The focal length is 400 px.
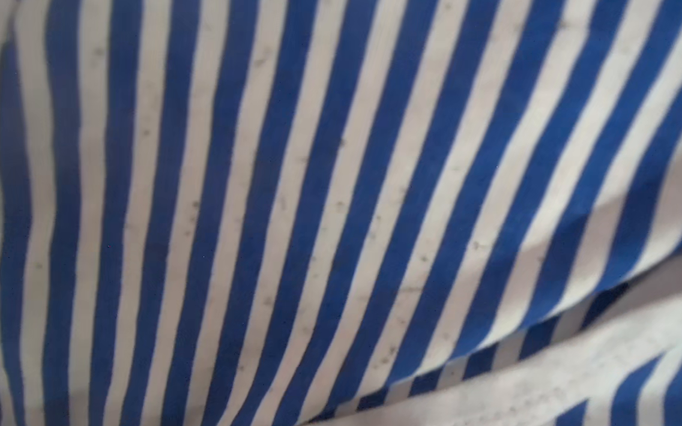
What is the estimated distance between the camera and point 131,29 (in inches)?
2.95

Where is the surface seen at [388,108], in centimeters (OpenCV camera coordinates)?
(0.9, -1.8, 7.5)

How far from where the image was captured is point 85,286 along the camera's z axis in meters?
0.091

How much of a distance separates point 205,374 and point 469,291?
0.063m

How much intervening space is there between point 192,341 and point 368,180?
0.174ft

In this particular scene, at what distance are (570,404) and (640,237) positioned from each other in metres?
0.037

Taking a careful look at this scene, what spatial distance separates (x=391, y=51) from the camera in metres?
0.072

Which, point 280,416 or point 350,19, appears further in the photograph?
point 280,416

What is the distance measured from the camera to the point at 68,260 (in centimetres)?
8.9

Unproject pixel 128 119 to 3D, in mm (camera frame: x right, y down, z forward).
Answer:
(-41, -17, 80)

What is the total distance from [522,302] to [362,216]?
36mm

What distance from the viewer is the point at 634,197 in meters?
0.072

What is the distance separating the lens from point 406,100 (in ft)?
0.242

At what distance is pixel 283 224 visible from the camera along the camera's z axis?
0.083 metres

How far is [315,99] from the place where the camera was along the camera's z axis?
76 millimetres

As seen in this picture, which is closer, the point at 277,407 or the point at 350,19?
the point at 350,19

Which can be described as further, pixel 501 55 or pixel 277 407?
pixel 277 407

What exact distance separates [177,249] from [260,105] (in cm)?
3.4

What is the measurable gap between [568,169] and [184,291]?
0.266 ft

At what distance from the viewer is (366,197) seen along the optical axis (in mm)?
80

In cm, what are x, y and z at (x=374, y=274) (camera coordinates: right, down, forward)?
(0.7, 1.2, 8.3)
